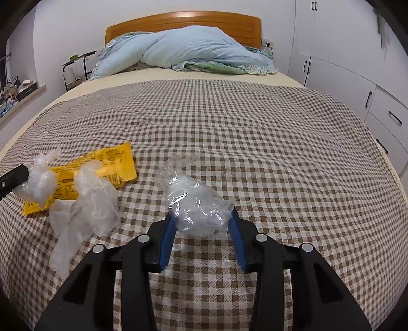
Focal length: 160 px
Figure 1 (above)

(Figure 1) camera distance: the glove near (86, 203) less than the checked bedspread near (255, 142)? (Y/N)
Y
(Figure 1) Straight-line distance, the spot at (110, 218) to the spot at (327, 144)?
About 39.2 cm
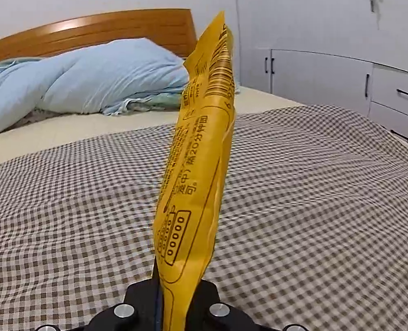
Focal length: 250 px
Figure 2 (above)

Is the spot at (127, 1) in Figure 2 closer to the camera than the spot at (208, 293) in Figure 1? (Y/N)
N
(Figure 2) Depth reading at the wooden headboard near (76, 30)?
About 137.3 cm
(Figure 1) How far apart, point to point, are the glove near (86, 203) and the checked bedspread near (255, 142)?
About 25.1 cm
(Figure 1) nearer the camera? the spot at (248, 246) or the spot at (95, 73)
The spot at (248, 246)
